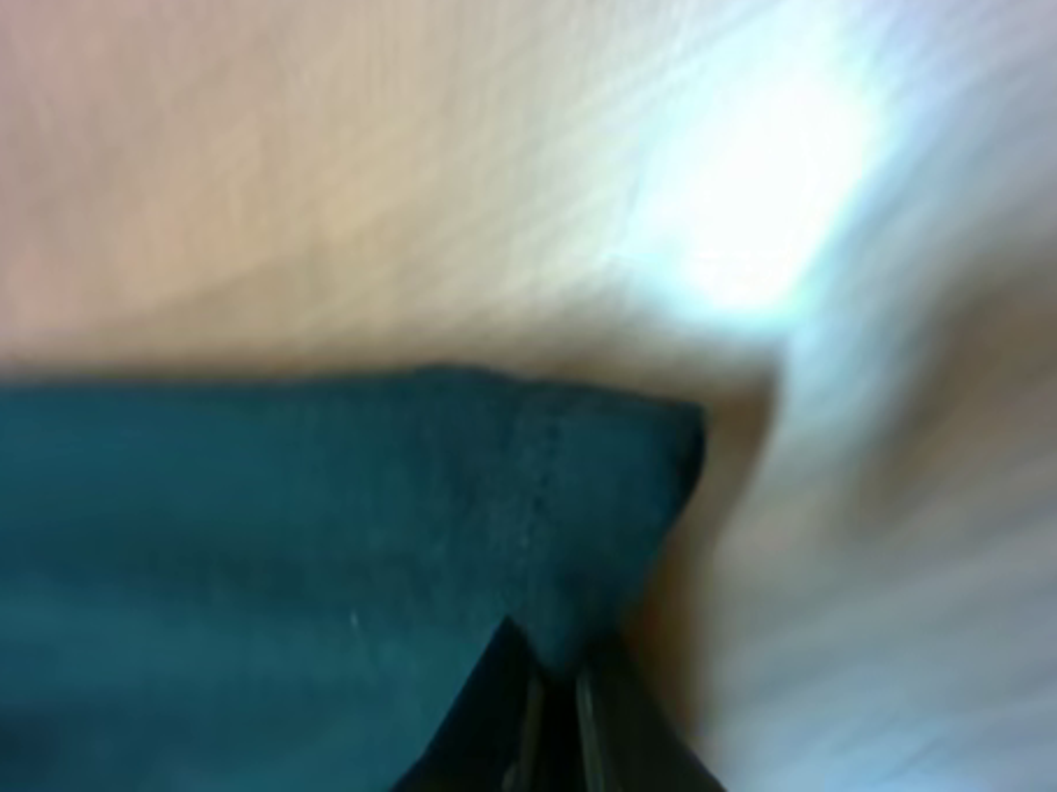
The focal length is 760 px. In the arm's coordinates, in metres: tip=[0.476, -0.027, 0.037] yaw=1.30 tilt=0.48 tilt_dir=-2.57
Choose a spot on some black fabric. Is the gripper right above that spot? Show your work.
Black fabric: at (175, 584)
Going straight down, the gripper lands at: (648, 538)
Error right in the image ~ -0.119 m
Error up in the image ~ -0.029 m
Image right, in the arm's axes = (cos(yaw), sin(yaw)) = (cos(1.30), sin(1.30)) = (0.267, 0.964)
Image up, in the arm's axes = (-sin(yaw), cos(yaw)) = (-0.964, 0.267)
Move = error right * image right + error up * image up = -0.119 * (0.267, 0.964) + (-0.029) * (-0.964, 0.267) = (-0.004, -0.122) m
New position = tip + move = (0.476, -0.027) + (-0.004, -0.122) = (0.472, -0.149) m
Distance to move = sqrt((-0.004)**2 + (-0.122)**2) = 0.122 m
Lined up (within 0.02 m)? 0.122 >= 0.02, so no
